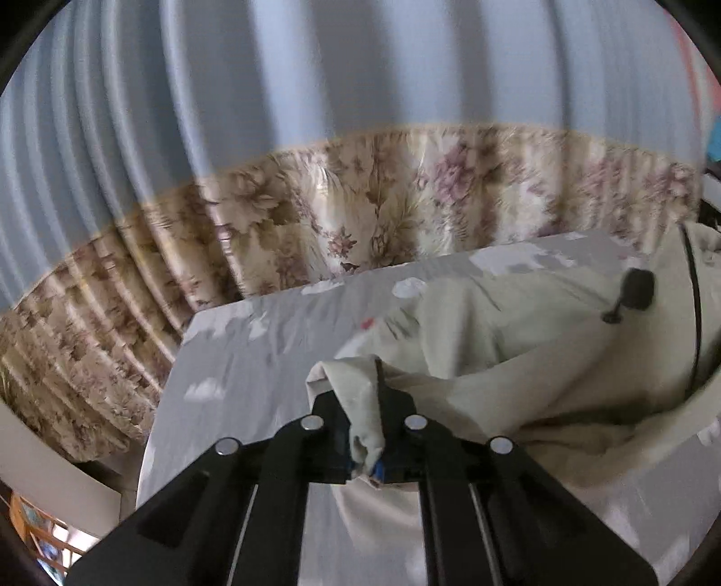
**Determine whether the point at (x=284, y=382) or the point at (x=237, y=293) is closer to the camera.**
The closer one is the point at (x=284, y=382).

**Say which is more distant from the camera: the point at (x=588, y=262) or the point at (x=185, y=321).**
I'd go with the point at (x=185, y=321).

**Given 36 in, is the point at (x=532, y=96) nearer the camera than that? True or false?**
True

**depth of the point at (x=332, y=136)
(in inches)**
That's 15.1 in.

